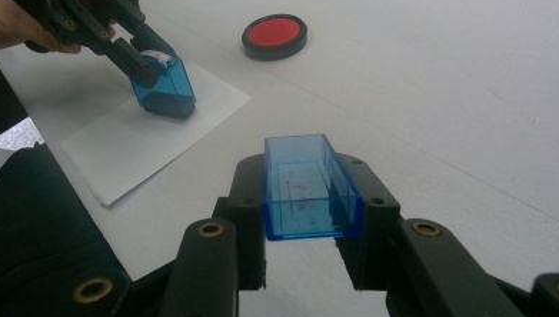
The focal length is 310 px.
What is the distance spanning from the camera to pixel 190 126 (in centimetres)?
27.1

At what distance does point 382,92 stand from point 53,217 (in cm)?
28.5

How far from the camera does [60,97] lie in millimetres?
326

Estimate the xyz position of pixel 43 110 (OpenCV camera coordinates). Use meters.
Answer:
(-0.247, -0.050, 0.316)

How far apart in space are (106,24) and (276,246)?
239 mm

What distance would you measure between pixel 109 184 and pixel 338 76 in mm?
216

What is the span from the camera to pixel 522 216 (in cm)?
18.4

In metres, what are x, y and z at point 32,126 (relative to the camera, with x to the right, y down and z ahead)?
(-1.021, -0.133, 1.246)

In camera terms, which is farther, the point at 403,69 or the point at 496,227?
the point at 403,69

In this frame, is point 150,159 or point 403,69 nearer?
point 150,159

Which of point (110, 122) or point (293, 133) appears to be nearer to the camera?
point (293, 133)

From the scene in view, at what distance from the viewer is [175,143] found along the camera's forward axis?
0.857 feet

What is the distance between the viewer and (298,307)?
0.557 feet

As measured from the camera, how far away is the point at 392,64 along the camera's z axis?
0.28m

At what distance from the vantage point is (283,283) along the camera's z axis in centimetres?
17.9

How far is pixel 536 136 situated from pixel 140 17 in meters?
0.32

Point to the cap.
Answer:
[310,186]

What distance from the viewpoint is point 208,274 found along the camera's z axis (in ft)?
0.19
